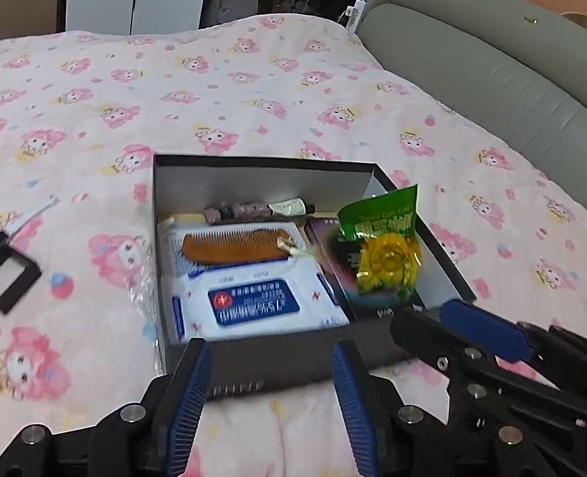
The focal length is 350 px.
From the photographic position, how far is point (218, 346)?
0.218 metres

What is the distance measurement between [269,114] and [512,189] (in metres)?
0.536

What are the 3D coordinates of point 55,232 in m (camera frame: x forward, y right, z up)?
(0.349, -0.288, 0.011)

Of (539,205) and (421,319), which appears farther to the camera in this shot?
(539,205)

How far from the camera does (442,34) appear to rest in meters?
0.975

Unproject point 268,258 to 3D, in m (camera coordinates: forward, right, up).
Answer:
(0.365, -0.026, -0.021)

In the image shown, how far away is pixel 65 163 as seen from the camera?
445 mm

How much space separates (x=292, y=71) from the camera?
923mm

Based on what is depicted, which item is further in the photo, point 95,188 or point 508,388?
point 95,188

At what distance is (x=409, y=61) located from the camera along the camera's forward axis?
1053 mm

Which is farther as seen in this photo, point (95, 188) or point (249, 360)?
point (95, 188)

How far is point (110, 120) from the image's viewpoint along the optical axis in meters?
0.553

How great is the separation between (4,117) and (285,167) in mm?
590

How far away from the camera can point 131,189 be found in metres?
0.433

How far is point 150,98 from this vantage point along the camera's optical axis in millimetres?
651

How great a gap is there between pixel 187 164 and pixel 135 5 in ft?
5.818

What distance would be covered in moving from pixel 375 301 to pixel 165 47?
2.960ft
